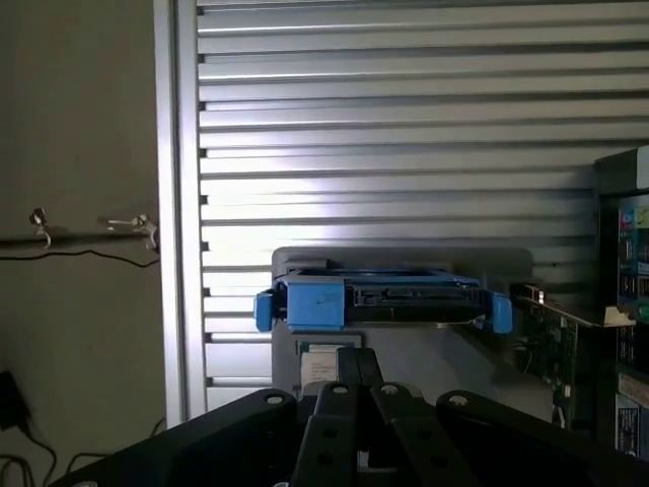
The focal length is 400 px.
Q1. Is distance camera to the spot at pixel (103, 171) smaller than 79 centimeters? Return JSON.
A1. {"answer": false}

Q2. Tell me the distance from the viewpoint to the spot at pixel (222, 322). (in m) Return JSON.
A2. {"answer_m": 0.346}

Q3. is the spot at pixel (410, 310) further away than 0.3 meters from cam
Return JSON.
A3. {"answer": false}

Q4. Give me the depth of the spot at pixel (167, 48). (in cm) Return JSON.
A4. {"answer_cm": 33.4}

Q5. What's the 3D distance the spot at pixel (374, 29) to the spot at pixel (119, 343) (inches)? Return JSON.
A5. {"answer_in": 48.0}

